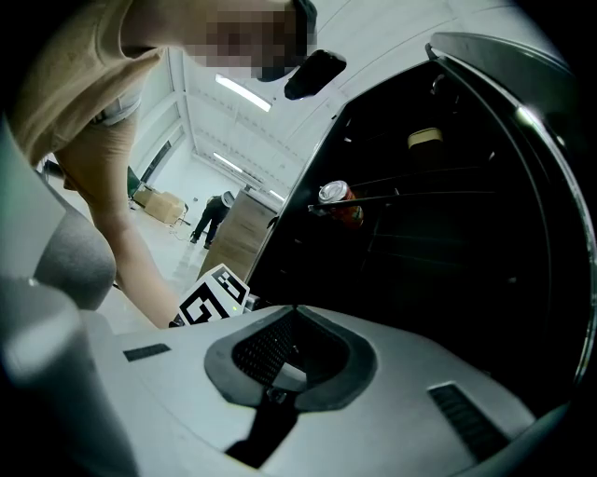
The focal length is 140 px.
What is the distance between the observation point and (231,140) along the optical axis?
383.4 cm

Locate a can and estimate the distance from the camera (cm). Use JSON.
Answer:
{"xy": [335, 197], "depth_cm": 24.7}

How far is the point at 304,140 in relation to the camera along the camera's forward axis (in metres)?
3.013

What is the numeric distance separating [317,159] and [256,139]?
4275 millimetres

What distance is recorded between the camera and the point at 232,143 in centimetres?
403.9

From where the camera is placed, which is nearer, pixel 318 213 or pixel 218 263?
pixel 318 213

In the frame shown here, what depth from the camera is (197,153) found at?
177.50 inches

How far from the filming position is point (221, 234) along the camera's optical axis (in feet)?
2.540

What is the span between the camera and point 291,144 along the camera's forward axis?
3.334m

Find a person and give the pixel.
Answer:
(214,215)

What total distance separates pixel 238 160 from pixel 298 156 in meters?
2.576

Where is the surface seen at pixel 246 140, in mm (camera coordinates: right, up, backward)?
(-1605, 2923, -3627)

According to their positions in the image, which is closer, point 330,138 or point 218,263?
point 330,138

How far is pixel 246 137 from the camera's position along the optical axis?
11.476 feet

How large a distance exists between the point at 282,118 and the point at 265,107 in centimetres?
60.3

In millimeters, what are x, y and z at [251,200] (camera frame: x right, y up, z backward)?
(-310, 233, -859)

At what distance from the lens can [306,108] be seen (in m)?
2.147

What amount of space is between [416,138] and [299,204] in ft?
1.200
